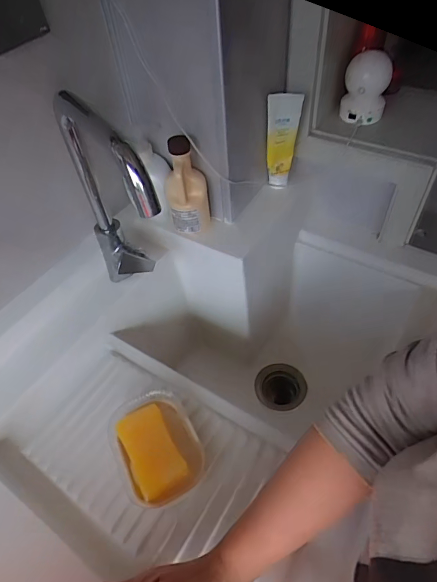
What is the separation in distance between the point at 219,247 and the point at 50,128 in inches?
13.81

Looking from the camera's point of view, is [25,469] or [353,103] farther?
[353,103]

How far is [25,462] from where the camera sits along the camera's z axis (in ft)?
1.740

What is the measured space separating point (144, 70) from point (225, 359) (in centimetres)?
56.7

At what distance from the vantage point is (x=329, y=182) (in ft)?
2.418

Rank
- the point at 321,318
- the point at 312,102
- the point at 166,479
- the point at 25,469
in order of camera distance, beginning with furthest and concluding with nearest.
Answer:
1. the point at 321,318
2. the point at 312,102
3. the point at 25,469
4. the point at 166,479

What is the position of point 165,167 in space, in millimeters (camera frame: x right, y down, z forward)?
(-95, -223, 701)

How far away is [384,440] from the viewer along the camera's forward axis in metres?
0.349

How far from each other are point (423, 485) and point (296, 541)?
0.526 ft

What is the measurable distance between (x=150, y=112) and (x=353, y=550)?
2.113 ft

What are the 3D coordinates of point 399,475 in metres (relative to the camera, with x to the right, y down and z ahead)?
(0.133, 0.136, 0.284)

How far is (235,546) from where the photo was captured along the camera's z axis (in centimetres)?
35.7

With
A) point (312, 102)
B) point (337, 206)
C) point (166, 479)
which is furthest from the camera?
point (337, 206)

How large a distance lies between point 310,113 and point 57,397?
65.5 cm

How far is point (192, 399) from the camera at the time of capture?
566 mm

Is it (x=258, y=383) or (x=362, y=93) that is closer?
(x=362, y=93)

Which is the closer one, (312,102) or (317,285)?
(312,102)

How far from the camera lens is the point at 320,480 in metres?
0.365

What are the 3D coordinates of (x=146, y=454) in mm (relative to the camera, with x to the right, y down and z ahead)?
(-88, 198, 469)

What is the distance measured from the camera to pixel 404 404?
1.048 feet

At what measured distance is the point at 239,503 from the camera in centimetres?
47.0

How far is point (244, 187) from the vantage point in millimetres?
678

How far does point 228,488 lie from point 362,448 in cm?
19.4
